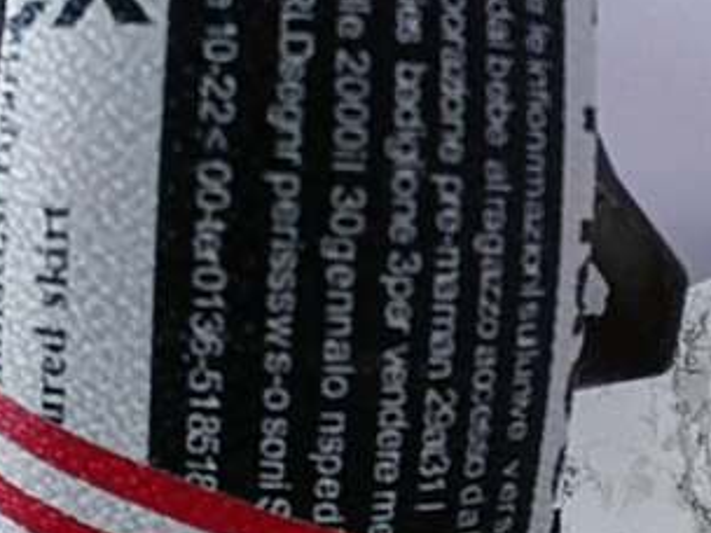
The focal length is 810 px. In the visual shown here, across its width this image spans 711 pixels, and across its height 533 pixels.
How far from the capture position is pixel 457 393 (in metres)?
0.074

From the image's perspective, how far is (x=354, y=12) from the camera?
6.7cm

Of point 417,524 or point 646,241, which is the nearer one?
point 417,524

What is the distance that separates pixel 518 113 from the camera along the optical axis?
0.237ft

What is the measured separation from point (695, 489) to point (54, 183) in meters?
0.529

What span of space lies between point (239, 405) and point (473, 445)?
0.022 m

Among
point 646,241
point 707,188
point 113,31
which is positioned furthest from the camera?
point 707,188

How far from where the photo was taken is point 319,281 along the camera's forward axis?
0.069 metres

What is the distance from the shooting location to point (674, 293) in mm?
110

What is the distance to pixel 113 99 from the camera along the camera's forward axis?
65mm

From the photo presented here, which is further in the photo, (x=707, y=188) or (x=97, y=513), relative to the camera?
(x=707, y=188)

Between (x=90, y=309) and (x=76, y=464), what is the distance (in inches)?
0.58

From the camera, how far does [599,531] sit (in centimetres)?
50.9

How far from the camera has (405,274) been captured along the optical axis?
7.1cm

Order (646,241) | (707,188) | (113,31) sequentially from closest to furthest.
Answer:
(113,31) → (646,241) → (707,188)

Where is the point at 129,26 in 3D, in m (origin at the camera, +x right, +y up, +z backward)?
(-0.019, 0.020, -0.065)

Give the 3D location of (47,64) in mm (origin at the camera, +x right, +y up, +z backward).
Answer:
(-27, 18, -66)

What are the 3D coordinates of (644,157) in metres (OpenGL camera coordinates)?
(0.261, 0.091, -0.692)

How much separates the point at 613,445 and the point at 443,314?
54.8 cm

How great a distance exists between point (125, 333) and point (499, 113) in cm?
3.8

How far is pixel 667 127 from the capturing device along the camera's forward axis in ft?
2.226
